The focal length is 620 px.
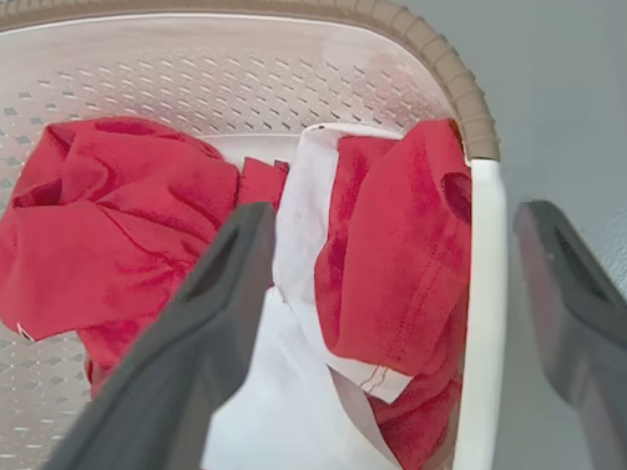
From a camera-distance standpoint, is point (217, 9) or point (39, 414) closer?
point (217, 9)

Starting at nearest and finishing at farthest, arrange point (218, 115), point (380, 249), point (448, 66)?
point (448, 66)
point (380, 249)
point (218, 115)

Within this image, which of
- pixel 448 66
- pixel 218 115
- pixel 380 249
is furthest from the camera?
pixel 218 115

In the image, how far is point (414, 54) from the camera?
195 millimetres

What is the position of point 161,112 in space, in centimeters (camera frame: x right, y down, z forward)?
(-8.1, -6.6, 33.1)

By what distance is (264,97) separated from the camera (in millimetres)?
297

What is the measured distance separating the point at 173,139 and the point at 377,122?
11.3 cm

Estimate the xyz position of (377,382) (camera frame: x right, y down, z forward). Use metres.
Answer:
(0.029, 0.065, 0.277)

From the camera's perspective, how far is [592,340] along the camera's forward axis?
7.8 cm

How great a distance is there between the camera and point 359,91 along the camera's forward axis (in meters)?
0.257

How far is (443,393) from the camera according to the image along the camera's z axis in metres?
0.286

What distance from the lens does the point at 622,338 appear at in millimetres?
77

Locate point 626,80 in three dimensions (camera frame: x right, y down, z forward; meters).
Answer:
(0.154, -0.075, 0.279)

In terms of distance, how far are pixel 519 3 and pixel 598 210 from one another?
0.117 metres

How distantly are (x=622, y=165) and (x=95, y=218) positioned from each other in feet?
0.818

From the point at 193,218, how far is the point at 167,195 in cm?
1.7

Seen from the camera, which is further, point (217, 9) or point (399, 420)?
point (399, 420)

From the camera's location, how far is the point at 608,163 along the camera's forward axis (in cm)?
28.0

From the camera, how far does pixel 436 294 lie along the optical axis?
25.1cm

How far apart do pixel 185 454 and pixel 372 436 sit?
0.732ft

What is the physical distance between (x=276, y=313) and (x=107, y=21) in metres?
0.146

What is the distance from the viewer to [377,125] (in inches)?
11.57
